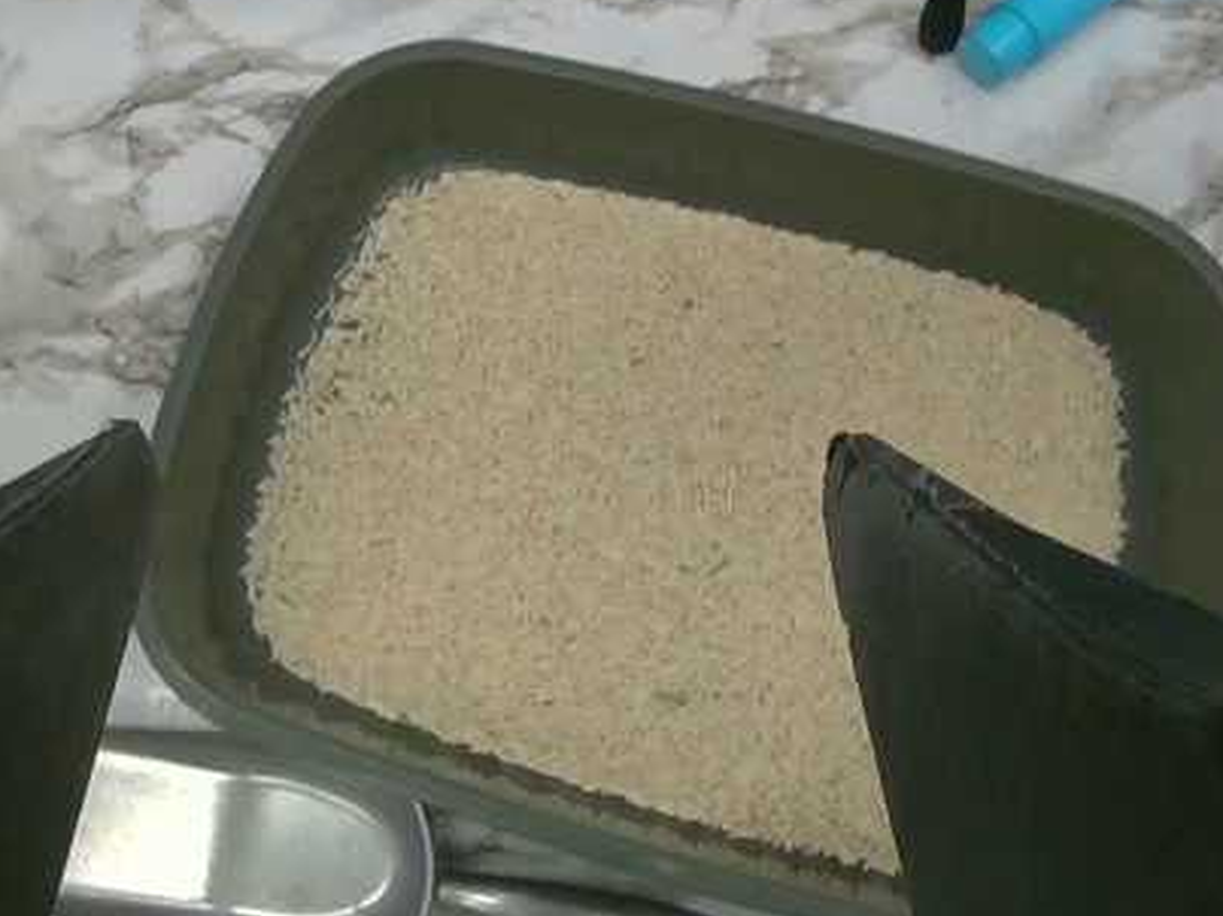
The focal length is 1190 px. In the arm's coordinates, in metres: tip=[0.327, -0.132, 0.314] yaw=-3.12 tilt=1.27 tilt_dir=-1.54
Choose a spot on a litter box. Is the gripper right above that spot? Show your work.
Litter box: at (775, 150)
Where the gripper would land: (534, 681)
Gap right in the image ≈ 0.091 m
Gap up in the image ≈ 0.184 m
Image right, in the arm's axes = (cos(yaw), sin(yaw)) = (cos(-3.12), sin(-3.12)) = (-1.000, -0.022)
Image up, in the arm's axes = (-sin(yaw), cos(yaw)) = (0.022, -1.000)
Move = gap right · image right + gap up · image up = 0.091 · (-1.000, -0.022) + 0.184 · (0.022, -1.000) = (-0.087, -0.186) m
Target = tip + move = (0.327, -0.132) + (-0.087, -0.186) = (0.240, -0.318) m
Length of the move = √((-0.087)² + (-0.186)²) = 0.205 m
Lined up (within 0.02 m)? 0.205 ≥ 0.02, so no
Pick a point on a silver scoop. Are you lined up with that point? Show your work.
Silver scoop: at (241, 887)
Where the gripper would land: (534, 681)
Gap right in the image ≈ -0.100 m
Gap up in the image ≈ -0.067 m
Image right, in the arm's axes = (cos(yaw), sin(yaw)) = (cos(-3.12), sin(-3.12)) = (-1.000, -0.022)
Image up, in the arm's axes = (-sin(yaw), cos(yaw)) = (0.022, -1.000)
Move = gap right · image right + gap up · image up = -0.100 · (-1.000, -0.022) + (-0.067) · (0.022, -1.000) = (0.099, 0.069) m
Target = tip + move = (0.327, -0.132) + (0.099, 0.069) = (0.426, -0.063) m
Length of the move = √(0.099² + 0.069²) = 0.121 m
Lined up (within 0.02 m)? 0.121 ≥ 0.02, so no
